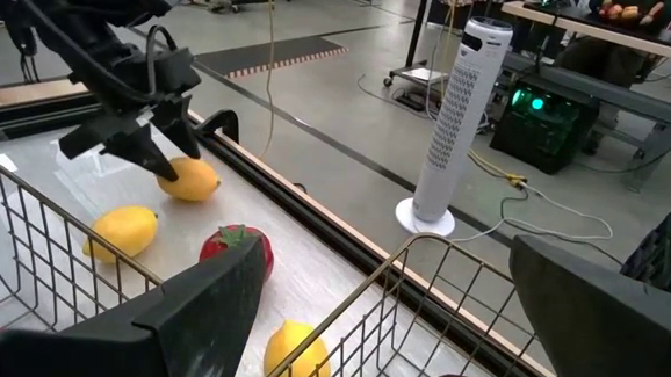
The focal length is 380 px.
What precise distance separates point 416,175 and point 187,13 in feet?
11.147

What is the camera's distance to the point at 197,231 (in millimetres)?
452

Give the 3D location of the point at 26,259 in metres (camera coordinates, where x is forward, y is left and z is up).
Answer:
(0.396, 0.313, -0.072)

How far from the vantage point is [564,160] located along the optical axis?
7.793 feet

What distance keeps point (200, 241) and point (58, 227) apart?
15.5cm

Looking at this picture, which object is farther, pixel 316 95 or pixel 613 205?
pixel 316 95

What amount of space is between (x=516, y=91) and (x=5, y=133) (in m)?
2.523

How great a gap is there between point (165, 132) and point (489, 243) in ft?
5.374

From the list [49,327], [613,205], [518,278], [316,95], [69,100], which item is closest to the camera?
[518,278]

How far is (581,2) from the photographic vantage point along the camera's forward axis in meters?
2.490

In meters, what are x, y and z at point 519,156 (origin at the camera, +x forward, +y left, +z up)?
(2.496, -1.243, 0.220)

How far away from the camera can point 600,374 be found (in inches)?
2.77

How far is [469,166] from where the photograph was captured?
7.675 ft

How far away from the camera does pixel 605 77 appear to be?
2343 mm

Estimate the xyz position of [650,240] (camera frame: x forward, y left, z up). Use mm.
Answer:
(1522, -1330, -220)

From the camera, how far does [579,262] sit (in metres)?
0.083

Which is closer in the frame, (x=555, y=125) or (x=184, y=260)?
(x=184, y=260)

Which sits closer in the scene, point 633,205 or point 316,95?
point 633,205

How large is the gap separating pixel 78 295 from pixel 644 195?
9.559 feet

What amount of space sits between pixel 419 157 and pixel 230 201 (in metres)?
1.969

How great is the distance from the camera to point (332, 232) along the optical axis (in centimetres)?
45.9

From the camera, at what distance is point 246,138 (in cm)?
225.6

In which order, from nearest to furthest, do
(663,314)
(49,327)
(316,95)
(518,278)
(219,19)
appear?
(663,314)
(518,278)
(49,327)
(316,95)
(219,19)
